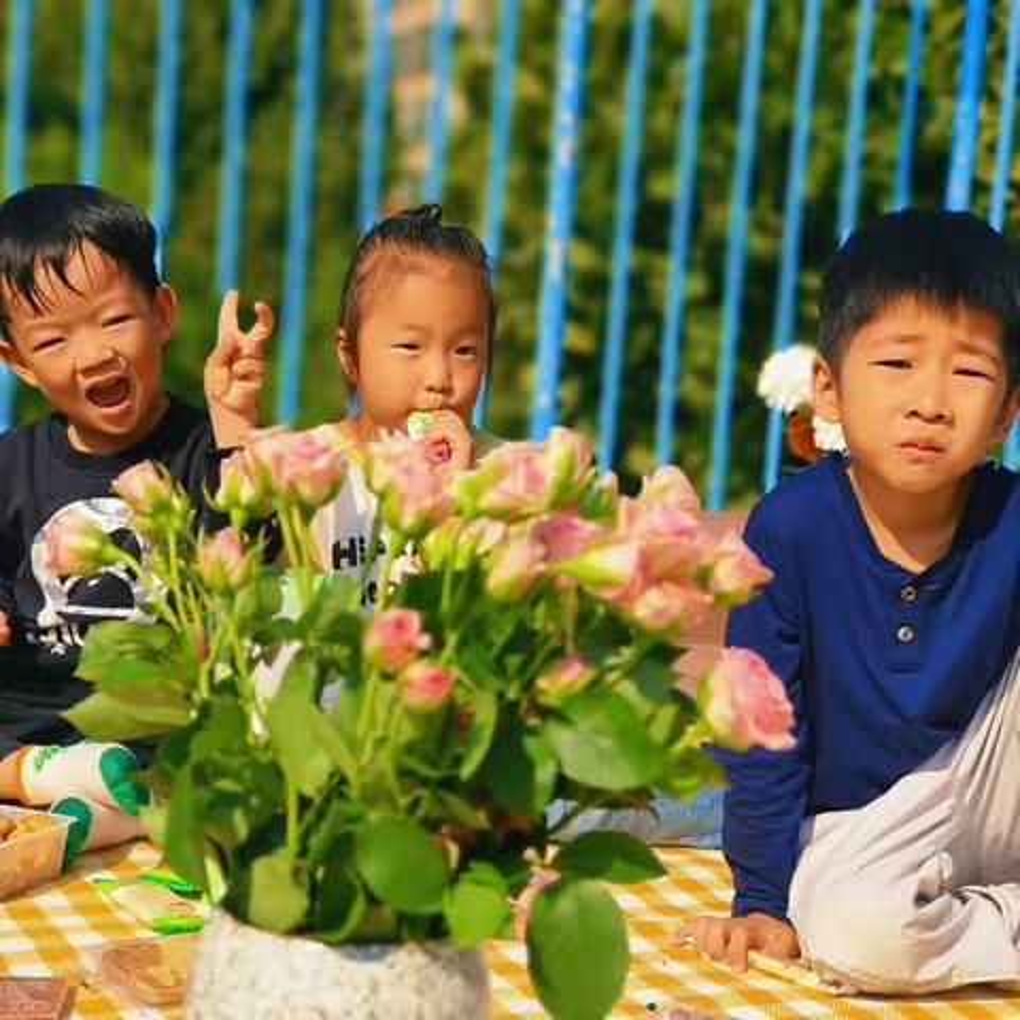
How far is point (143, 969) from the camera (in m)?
3.633
